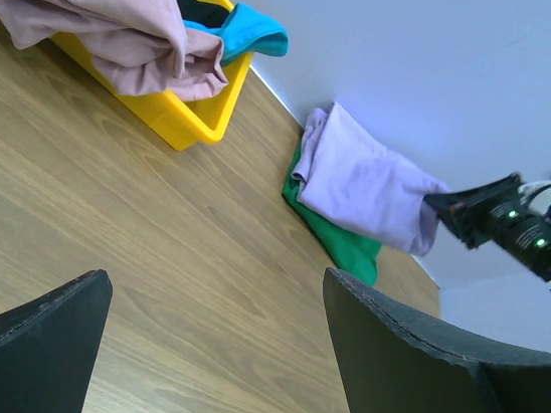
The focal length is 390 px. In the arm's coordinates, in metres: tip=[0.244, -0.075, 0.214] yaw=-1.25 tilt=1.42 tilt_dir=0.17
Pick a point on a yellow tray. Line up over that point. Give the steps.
Yellow tray: at (183, 124)
Going straight down, the gripper lands at: (24, 353)
Offset right in the image: about 0.091 m
Offset up in the image: about 0.239 m
Image right, in the arm's axes = (cos(yaw), sin(yaw)) = (cos(-1.25), sin(-1.25)) = (0.315, -0.949)
Image up, in the arm's axes = (-sin(yaw), cos(yaw)) = (0.949, 0.315)
Move = offset right * image right + offset up * image up = 0.091 * (0.315, -0.949) + 0.239 * (0.949, 0.315) = (0.255, -0.011) m
Target = tip + move = (0.244, -0.075) + (0.255, -0.011) = (0.499, -0.086) m
Length of the move = sqrt(0.255^2 + (-0.011)^2) = 0.255 m
Lined up before moving (within 0.02 m)? 0.255 >= 0.02, so no
